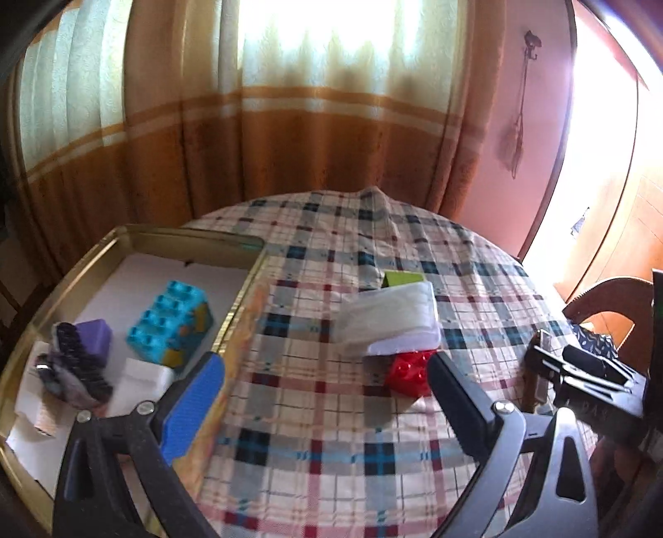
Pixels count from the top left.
(1) The blue brick located at 170,323 from the red brick located at 408,373, distance?
A: 0.10 m
B: 0.03 m
C: 0.17 m
D: 0.05 m
Solution: C
(2) please estimate depth for the blue brick located at 170,323
A: 0.14 m
B: 0.21 m
Solution: A
(3) What distance is there between the gold tray located at 174,236 and the white packet located at 390,319?
A: 0.33 m
B: 0.22 m
Solution: B
(4) The red brick located at 408,373 is how far from the camera?
A: 0.43 m
B: 0.10 m
C: 0.17 m
D: 0.27 m
Solution: C
